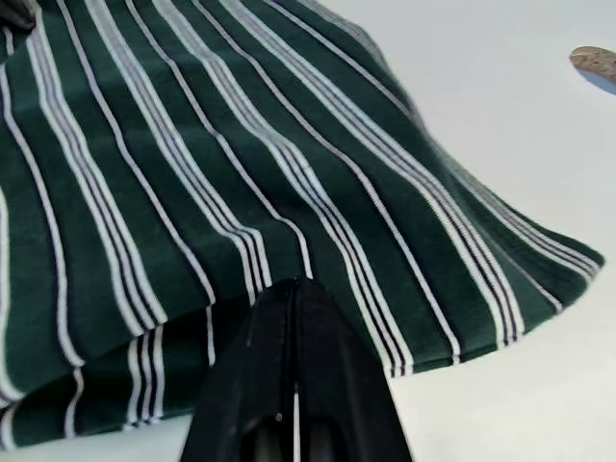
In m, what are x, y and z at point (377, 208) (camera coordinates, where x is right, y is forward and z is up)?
(0.030, 0.123, 0.018)

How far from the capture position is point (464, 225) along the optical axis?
121 millimetres

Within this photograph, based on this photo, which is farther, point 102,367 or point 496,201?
point 496,201

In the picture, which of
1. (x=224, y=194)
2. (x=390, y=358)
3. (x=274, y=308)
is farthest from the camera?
(x=224, y=194)

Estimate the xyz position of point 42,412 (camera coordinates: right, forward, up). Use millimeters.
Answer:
(-98, 106, -60)

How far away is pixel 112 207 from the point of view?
13.4 centimetres

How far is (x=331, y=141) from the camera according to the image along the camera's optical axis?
0.485ft

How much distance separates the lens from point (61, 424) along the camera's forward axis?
10.6 centimetres

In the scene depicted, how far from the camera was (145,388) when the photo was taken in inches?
4.31

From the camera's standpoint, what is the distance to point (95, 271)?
0.402 feet

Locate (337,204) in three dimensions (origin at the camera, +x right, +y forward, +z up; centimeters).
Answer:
(1.3, 12.6, 2.0)

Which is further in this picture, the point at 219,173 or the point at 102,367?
the point at 219,173

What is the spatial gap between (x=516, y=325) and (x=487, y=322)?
1.3 cm

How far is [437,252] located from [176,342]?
10.7cm

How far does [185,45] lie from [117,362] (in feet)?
0.628

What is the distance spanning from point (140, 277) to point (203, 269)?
0.089 ft

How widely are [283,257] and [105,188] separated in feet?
0.312

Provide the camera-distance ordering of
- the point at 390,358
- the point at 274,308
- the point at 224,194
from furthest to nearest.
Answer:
the point at 224,194, the point at 390,358, the point at 274,308

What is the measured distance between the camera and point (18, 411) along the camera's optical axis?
4.13 inches

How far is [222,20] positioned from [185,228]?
0.169 m

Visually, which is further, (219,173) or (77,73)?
(77,73)

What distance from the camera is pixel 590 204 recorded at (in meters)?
0.152

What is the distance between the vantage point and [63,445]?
0.111 metres
